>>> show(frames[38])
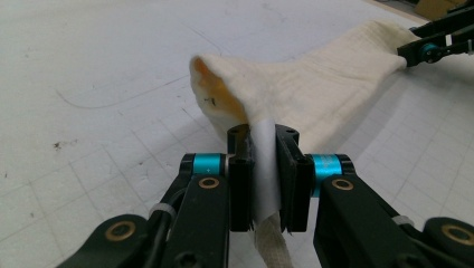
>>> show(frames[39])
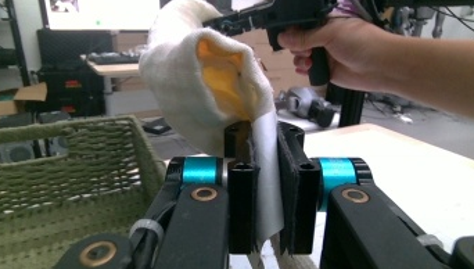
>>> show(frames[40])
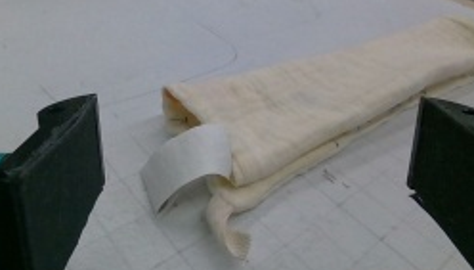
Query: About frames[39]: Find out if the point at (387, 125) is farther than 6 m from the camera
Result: no
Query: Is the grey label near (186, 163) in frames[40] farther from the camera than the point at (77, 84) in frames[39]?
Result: no
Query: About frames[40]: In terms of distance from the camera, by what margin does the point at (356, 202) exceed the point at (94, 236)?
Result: 0.039 m
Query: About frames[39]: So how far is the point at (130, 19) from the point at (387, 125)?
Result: 2.458 m
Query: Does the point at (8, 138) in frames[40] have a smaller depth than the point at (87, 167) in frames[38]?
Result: no
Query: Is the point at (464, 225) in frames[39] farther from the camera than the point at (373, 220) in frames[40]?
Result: yes
